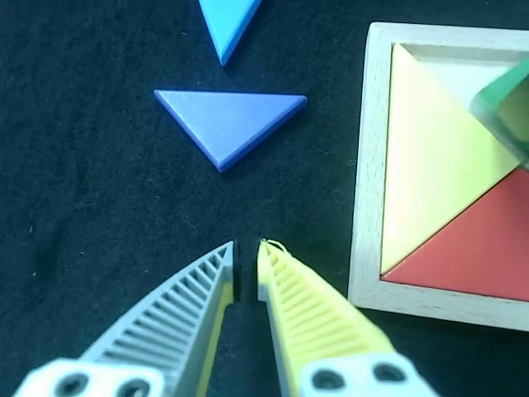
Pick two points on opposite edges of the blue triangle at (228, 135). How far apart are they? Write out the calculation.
Real size ≈ 3.2 cm
Opposite edges: (227, 168), (230, 93)
Size in pixels = √((230 - 227)² + (168 - 93)²) = 75 px
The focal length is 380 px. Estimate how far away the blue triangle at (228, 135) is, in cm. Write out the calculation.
Depth = focal length · real size / size in pixels = 380 · 3.2 / 75 = 16.2 cm
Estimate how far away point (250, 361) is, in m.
0.140
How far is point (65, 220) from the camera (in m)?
0.159
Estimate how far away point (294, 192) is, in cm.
15.3
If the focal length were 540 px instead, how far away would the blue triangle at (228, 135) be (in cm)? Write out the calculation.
Depth = focal length · real size / size in pixels = 540 · 3.2 / 75 = 23.0 cm
